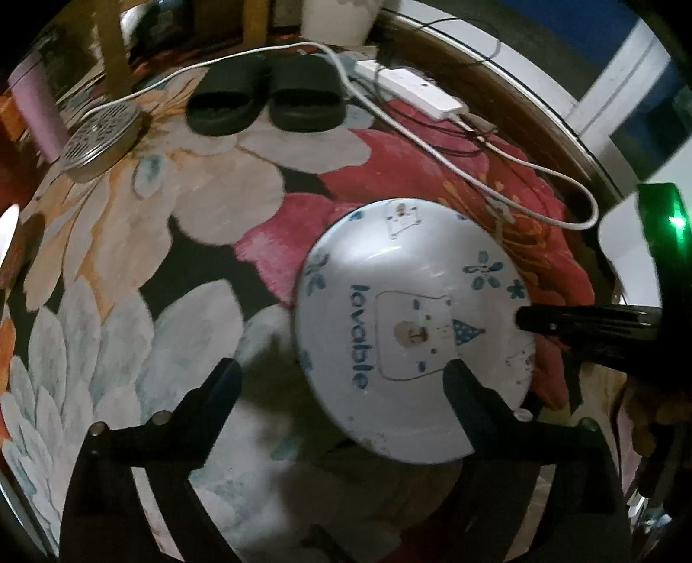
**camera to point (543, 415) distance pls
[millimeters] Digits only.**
181

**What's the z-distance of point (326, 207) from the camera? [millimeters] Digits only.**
230

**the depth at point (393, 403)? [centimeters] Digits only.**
16.2

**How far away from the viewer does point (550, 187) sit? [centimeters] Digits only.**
36.0

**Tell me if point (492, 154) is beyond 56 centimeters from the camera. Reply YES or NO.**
NO

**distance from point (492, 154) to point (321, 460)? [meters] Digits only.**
0.450

